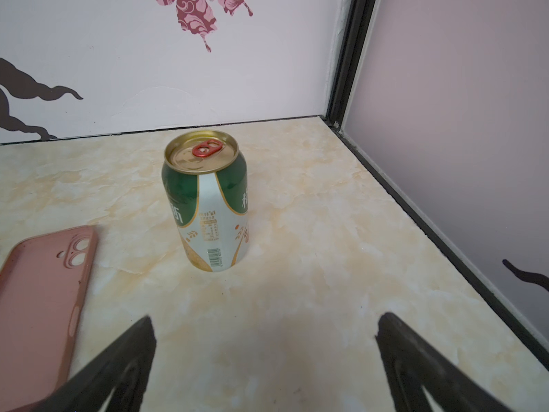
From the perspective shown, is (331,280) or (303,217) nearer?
(331,280)

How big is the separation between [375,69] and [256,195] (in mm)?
335

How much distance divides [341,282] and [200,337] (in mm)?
136

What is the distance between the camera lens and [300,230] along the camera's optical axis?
271 millimetres

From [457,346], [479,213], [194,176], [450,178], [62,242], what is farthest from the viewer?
[450,178]

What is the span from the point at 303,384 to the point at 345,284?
90 mm

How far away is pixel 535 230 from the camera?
0.253 meters

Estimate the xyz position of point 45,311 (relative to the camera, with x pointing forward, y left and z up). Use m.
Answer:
(0.190, 0.193, -0.083)

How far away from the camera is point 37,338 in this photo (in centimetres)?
17.7

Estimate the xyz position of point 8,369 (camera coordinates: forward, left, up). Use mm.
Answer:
(163, 191, -110)

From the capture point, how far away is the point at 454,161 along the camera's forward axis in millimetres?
320

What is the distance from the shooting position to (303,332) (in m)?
0.198

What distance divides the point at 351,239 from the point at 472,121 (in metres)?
0.209

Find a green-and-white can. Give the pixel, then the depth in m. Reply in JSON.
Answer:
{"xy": [207, 210], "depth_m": 0.167}

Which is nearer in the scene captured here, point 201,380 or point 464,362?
point 201,380

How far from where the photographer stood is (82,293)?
201 mm

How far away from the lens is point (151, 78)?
1.307 feet

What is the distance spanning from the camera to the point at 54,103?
372 mm
